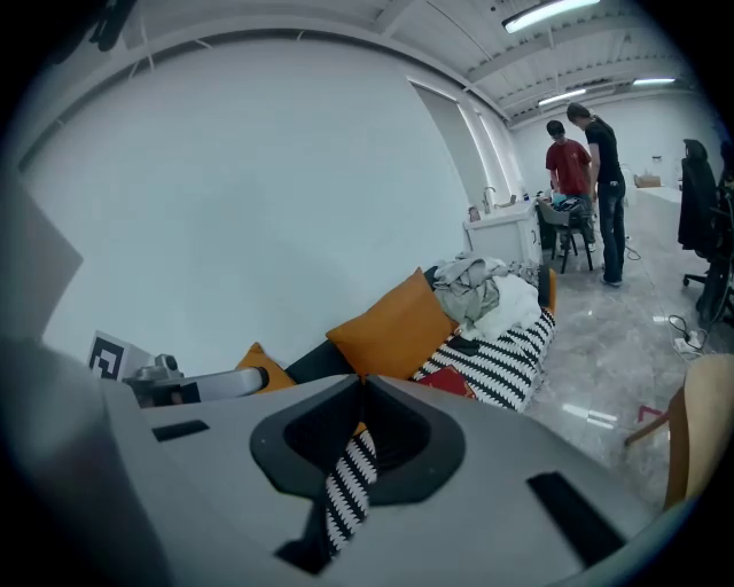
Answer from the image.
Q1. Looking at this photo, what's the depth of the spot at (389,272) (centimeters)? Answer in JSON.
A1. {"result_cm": 93.9}

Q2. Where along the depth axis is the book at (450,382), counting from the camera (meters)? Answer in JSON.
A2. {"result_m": 0.548}

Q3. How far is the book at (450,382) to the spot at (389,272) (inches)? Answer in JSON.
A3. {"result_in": 23.9}

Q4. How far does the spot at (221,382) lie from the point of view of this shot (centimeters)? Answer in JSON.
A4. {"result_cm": 10.8}

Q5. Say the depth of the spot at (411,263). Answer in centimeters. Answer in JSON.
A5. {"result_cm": 101.1}

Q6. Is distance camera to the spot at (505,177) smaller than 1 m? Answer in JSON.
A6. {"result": false}

